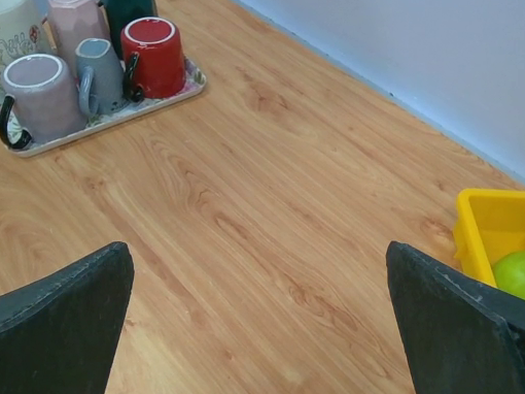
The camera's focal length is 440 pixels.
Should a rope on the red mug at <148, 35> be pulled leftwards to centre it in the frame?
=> No
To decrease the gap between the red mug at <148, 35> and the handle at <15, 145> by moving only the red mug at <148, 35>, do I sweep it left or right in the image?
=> Left
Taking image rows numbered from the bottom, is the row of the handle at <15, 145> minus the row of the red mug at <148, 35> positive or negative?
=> Negative
